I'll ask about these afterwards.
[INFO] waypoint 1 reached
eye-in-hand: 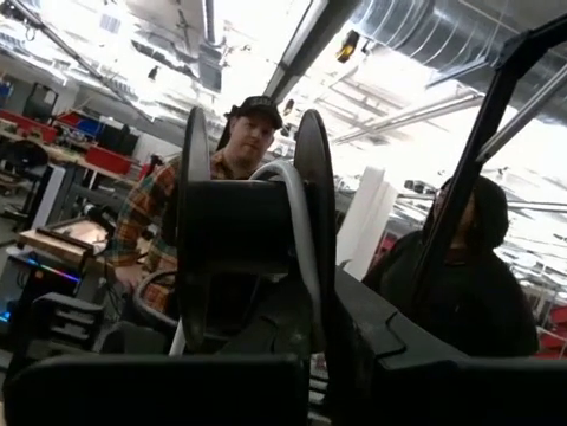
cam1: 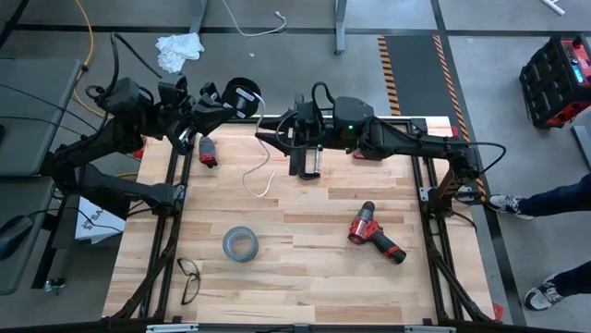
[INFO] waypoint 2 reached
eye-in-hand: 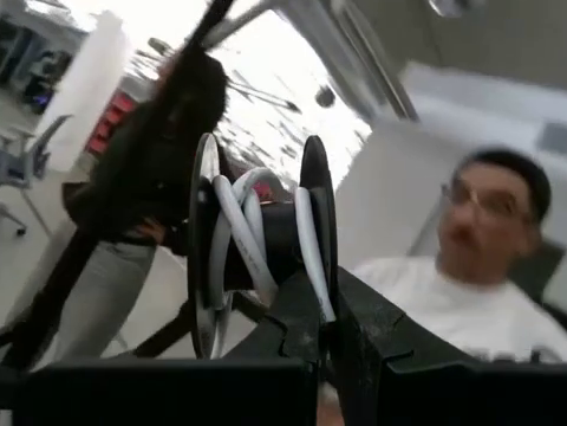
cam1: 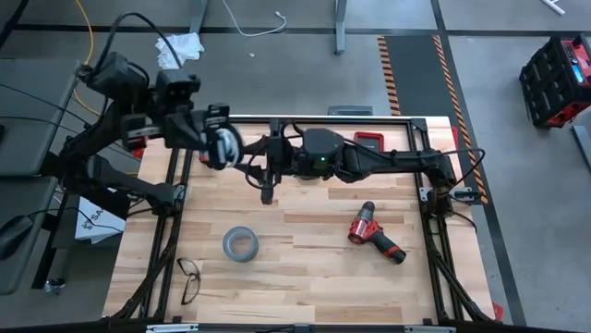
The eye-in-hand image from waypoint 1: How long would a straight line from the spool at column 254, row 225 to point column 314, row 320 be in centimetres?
4

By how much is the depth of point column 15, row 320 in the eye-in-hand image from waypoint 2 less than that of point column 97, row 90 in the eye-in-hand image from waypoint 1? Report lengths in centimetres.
432

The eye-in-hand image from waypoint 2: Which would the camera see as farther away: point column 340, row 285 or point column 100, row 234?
point column 100, row 234

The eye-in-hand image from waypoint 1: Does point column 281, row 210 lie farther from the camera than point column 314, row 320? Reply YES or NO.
YES.

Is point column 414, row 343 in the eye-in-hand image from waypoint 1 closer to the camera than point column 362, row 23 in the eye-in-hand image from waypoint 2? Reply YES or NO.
YES.

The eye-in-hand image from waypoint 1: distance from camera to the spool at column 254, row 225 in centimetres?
11

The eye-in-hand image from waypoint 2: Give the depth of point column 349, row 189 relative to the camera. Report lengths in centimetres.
338

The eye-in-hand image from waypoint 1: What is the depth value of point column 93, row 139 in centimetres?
485

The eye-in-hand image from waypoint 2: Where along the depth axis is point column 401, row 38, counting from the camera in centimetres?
279

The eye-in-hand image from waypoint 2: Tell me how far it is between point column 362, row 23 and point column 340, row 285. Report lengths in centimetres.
267

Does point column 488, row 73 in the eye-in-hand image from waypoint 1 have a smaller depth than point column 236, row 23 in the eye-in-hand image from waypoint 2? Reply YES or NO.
NO.

